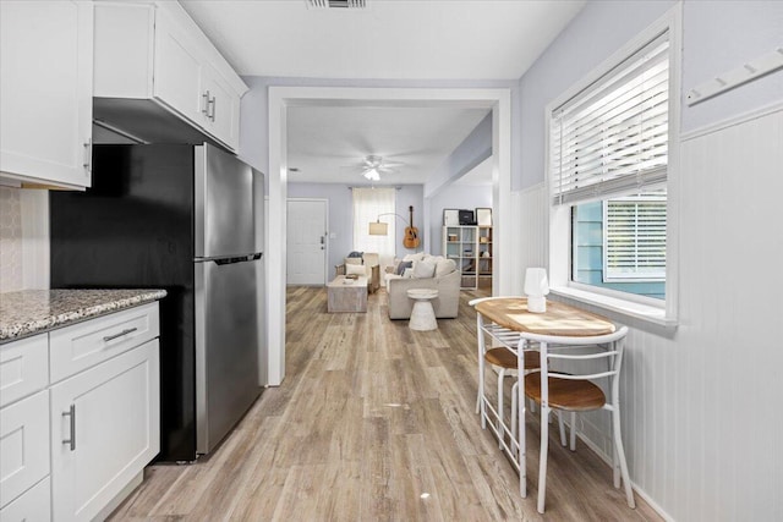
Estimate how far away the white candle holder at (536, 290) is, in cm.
197.0
